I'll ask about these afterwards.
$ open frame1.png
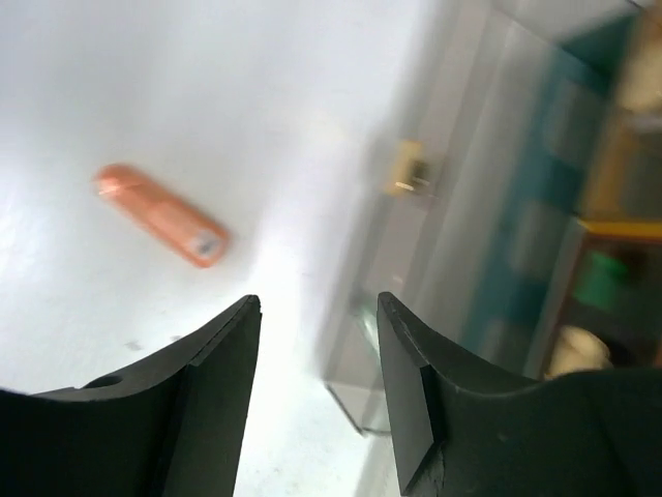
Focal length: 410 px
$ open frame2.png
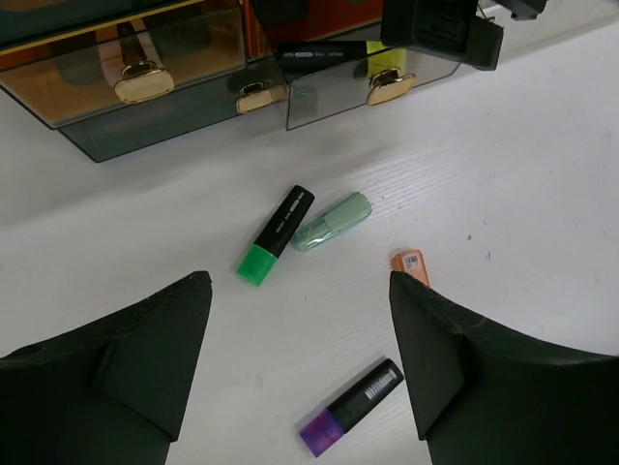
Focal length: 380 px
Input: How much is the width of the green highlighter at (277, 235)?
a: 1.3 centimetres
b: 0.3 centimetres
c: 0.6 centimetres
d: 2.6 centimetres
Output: d: 2.6 centimetres
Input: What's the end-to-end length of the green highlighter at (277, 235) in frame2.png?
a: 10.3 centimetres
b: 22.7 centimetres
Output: a: 10.3 centimetres
